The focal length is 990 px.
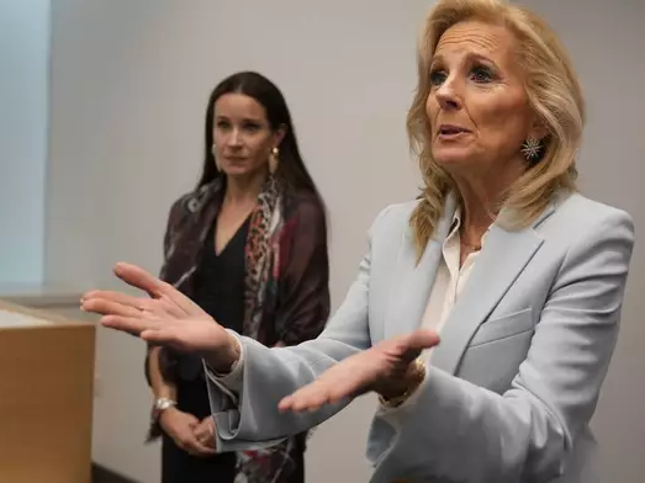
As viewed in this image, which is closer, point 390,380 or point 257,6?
point 390,380

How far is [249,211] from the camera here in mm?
2090

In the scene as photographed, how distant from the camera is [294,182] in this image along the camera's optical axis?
212 centimetres

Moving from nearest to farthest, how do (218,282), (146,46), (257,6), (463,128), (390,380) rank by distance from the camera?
(390,380) → (463,128) → (218,282) → (257,6) → (146,46)

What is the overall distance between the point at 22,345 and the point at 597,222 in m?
0.93

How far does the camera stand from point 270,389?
1124 mm

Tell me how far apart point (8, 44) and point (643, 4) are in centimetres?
230

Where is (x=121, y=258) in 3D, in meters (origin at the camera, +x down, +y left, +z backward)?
(0.05, 0.66, -3.28)

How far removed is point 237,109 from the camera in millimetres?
2098

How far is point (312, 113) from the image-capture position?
234 centimetres

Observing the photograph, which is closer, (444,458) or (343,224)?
(444,458)

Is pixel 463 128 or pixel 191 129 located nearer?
pixel 463 128

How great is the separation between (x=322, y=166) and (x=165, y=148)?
858 millimetres

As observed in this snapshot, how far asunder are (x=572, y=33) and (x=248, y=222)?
2.65 feet

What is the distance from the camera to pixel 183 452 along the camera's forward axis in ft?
6.96

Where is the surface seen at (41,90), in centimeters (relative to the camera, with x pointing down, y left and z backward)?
(-55, 103, -364)

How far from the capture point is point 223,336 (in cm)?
106

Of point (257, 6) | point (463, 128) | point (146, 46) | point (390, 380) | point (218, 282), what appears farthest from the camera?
point (146, 46)

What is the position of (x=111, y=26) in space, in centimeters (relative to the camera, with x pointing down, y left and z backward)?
(-71, 70, -328)

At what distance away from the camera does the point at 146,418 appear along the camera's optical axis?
10.3 feet

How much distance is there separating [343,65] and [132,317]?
4.48ft

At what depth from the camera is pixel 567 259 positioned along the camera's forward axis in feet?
3.75

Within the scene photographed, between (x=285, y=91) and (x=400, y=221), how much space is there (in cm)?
114
